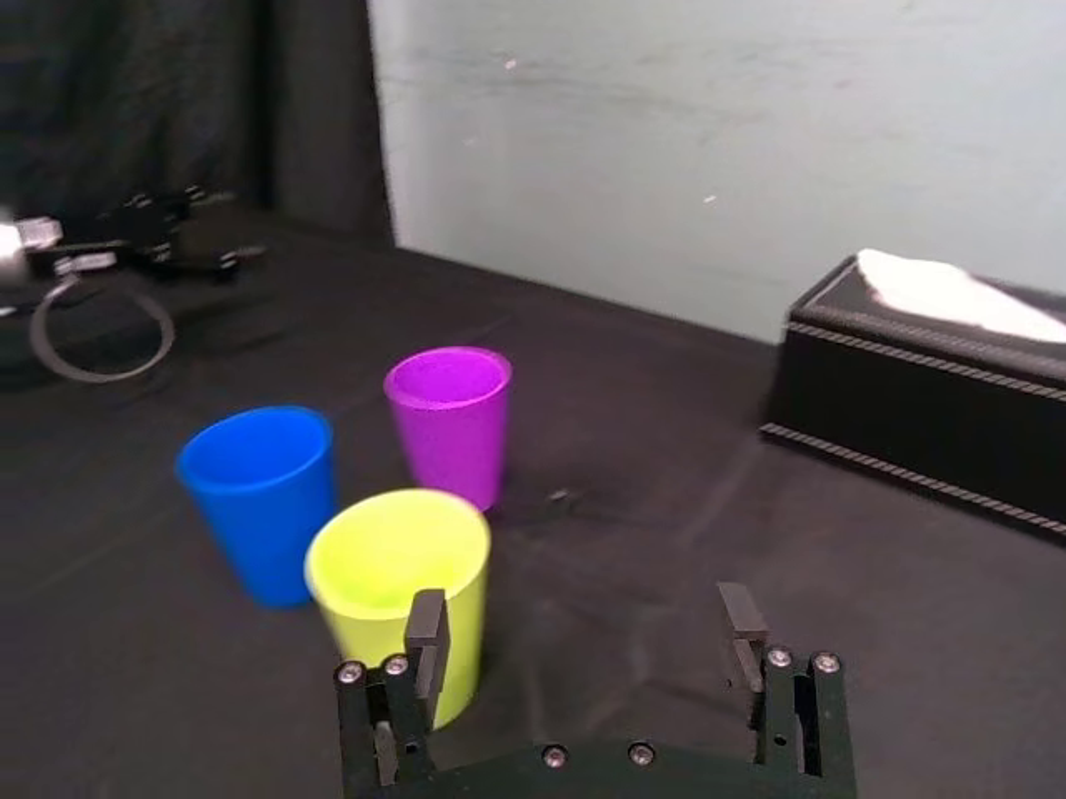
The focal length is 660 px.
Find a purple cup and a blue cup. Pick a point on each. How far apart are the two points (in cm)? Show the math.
Purple cup: pixel (457, 441), depth ≈ 33.5 cm
Blue cup: pixel (245, 453), depth ≈ 32.0 cm
Gap in the image plane ≈ 10.2 cm
Depth gap = 33.5 - 32.0 = 1.5 cm
Straight-line distance = √(gap in the image plane² + depth gap²) = √(10.2² + 1.5²) = 10.3 cm
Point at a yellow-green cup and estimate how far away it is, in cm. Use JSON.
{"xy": [405, 541], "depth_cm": 27.9}
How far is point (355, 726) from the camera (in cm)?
14.4
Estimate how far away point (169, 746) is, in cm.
25.8
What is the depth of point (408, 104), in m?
1.048
